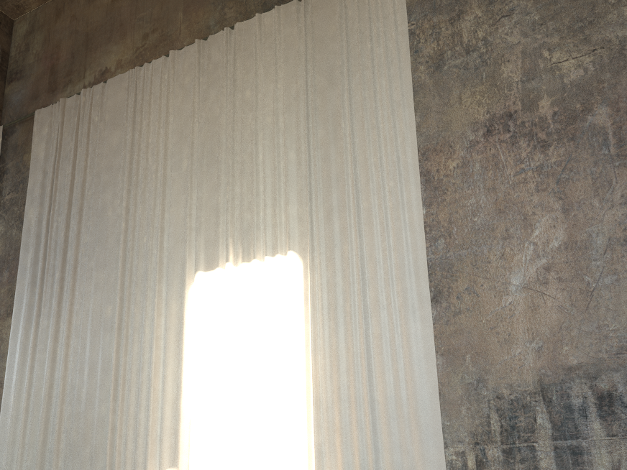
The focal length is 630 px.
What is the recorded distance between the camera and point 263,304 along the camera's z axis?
8841 mm

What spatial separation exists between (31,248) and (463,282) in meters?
8.03

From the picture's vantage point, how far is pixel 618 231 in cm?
705

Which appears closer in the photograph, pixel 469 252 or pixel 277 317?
pixel 469 252

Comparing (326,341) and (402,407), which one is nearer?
(402,407)

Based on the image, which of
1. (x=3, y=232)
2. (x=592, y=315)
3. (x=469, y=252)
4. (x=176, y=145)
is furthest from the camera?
(x=3, y=232)

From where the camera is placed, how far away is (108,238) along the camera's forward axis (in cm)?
1074

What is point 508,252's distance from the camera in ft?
24.8

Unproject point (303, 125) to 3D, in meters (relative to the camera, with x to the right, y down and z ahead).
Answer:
(-0.14, -1.59, 9.54)

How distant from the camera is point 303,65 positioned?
986cm

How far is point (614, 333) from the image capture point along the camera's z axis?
21.9 feet

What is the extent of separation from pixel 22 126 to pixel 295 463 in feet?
31.3

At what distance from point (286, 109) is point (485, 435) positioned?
5510mm

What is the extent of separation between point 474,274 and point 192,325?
4.20 meters

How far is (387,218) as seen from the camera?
8332 mm

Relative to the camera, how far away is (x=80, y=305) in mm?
10535

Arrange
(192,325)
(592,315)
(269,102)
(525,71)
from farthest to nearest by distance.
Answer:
(269,102) → (192,325) → (525,71) → (592,315)

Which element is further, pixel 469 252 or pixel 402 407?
pixel 469 252

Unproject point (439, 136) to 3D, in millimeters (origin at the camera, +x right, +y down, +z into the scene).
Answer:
(1662, -1275, 8559)

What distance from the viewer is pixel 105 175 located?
37.1 ft

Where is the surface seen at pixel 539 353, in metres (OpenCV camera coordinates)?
(2.53, 1.33, 6.97)

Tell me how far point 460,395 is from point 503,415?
0.54m

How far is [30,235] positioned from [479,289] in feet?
27.5
